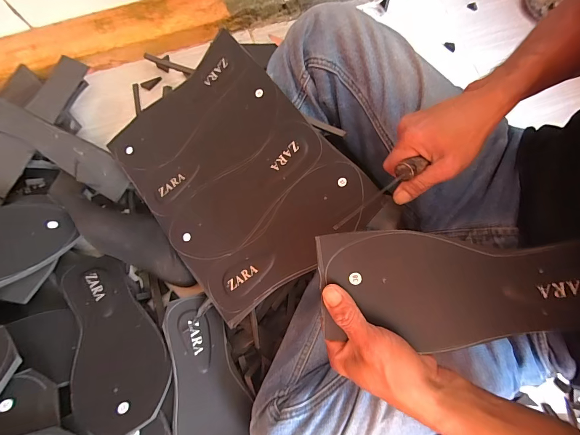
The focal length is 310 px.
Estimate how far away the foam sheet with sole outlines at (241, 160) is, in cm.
42.1
